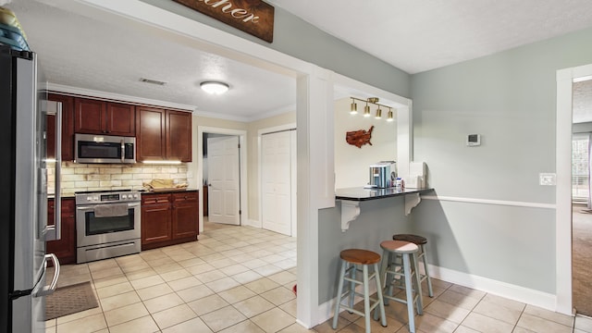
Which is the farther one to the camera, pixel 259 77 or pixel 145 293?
pixel 259 77

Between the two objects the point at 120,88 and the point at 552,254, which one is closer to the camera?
the point at 552,254

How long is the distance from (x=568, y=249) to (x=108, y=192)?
5388 mm

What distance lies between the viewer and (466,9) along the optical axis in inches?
81.4

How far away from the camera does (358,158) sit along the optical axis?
4055 mm

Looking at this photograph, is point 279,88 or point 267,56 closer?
point 267,56

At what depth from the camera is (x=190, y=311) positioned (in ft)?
8.40

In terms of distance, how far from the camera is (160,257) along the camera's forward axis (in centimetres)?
410

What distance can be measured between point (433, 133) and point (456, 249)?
134 centimetres

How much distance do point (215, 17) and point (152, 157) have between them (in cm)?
368

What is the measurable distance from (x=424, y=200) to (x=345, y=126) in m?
1.56

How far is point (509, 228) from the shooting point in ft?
9.18

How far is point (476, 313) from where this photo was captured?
249 cm

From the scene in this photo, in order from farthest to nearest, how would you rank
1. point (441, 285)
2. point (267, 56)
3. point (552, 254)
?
point (441, 285) → point (552, 254) → point (267, 56)

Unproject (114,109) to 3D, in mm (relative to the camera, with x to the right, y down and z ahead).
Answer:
(-2816, -881, 4344)

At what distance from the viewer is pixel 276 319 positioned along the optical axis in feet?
7.89

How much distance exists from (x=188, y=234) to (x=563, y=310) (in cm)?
485

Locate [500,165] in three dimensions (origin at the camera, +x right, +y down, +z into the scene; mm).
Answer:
(2074, -14, 2838)

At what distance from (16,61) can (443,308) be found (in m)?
3.30

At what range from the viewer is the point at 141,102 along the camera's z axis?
457 cm

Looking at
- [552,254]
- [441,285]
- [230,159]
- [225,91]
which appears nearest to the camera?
[552,254]

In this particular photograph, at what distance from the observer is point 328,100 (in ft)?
7.82

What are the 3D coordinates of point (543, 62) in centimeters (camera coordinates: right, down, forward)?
(229, -96, 259)
